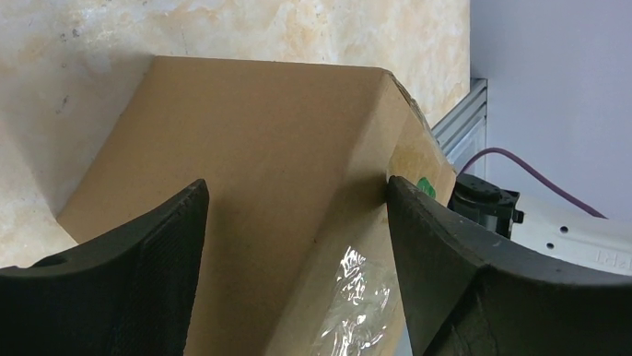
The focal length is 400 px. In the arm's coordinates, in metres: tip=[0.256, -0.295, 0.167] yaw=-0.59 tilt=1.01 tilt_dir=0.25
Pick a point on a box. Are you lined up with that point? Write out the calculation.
Box: pixel (294, 134)
Spot straight below the gripper: (122, 132)
Error right in the image ≈ -0.003 m
Error up in the image ≈ 0.020 m
Image right, in the arm's axes = (cos(yaw), sin(yaw)) = (cos(-0.59), sin(-0.59)) = (0.831, -0.556)
Image up, in the arm's axes = (-sin(yaw), cos(yaw)) = (0.556, 0.831)
Move = error right × image right + error up × image up = -0.003 × (0.831, -0.556) + 0.020 × (0.556, 0.831) = (0.009, 0.018) m
Target = tip + move = (0.256, -0.295) + (0.009, 0.018) = (0.265, -0.277) m
Length of the move = √(0.009² + 0.018²) = 0.02012 m
Lined up (within 0.02 m)? 0.02012 ≥ 0.02, so no
